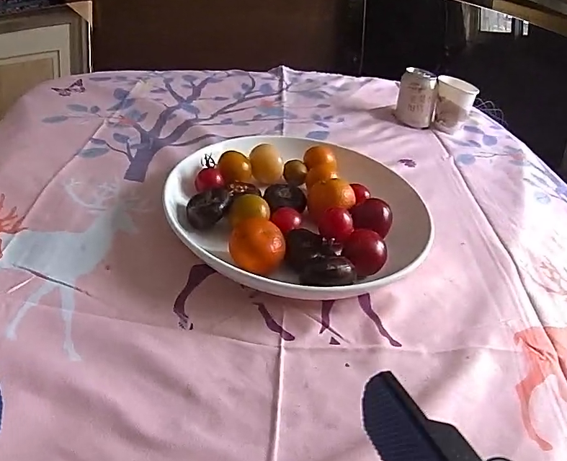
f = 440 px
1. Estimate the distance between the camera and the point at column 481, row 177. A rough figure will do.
Around 59 centimeters.
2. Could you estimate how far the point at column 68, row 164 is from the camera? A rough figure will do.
I'd estimate 48 centimeters.
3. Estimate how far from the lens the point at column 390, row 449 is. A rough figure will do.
Approximately 10 centimeters.
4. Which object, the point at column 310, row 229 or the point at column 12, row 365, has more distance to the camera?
The point at column 310, row 229 is the farther one.
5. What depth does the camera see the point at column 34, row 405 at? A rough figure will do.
Its depth is about 23 centimeters.
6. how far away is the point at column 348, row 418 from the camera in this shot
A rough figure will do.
Roughly 27 centimeters from the viewpoint.
